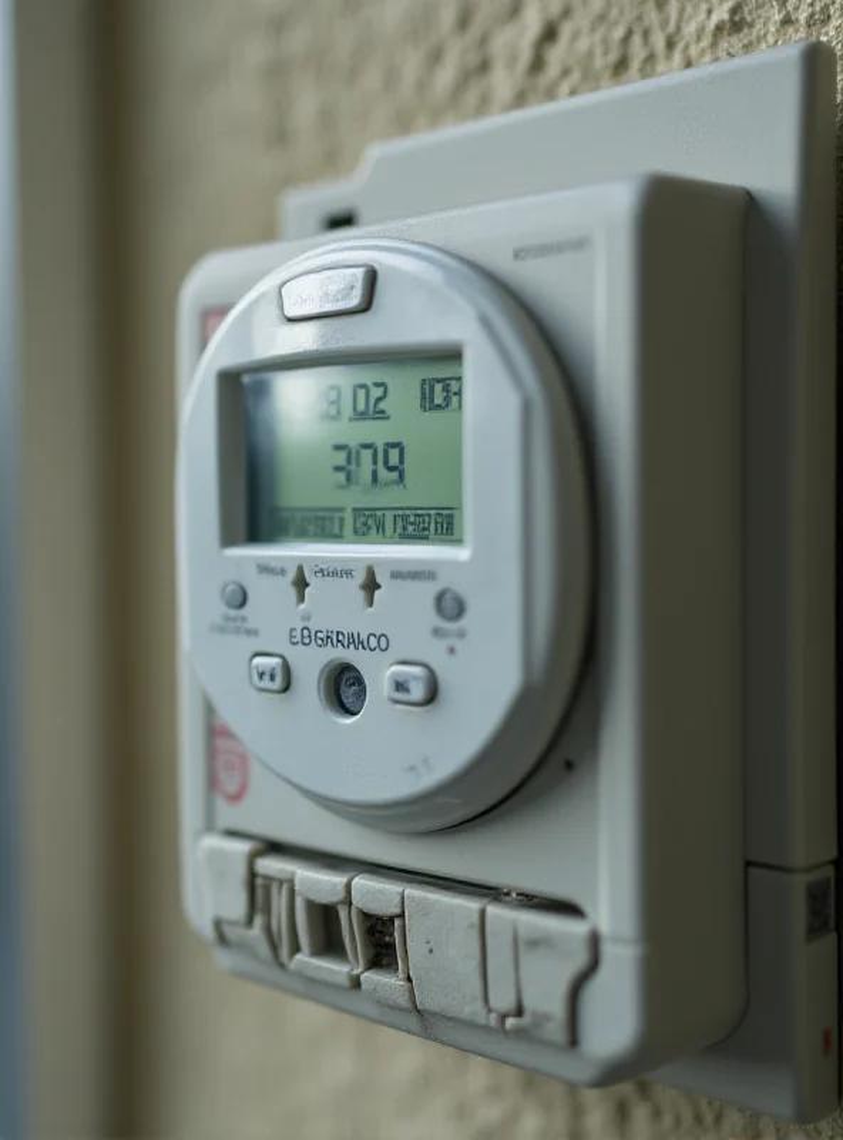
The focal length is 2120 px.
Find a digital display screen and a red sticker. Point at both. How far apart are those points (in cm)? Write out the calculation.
Digital display screen: pixel (356, 452), depth ≈ 55.4 cm
Red sticker: pixel (228, 764), depth ≈ 60.8 cm
Difference across the image ≈ 9.5 cm
Depth difference = 60.8 - 55.4 = 5.4 cm
Distance = √(difference across the image² + depth difference²) = √(9.5² + 5.4²) = 10.9 cm
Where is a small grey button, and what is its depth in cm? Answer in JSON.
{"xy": [328, 292], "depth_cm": 53.9}
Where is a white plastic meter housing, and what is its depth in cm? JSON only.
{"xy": [402, 616], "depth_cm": 52.3}
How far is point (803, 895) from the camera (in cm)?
51.6
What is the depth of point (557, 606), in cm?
49.1
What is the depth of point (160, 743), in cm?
75.9
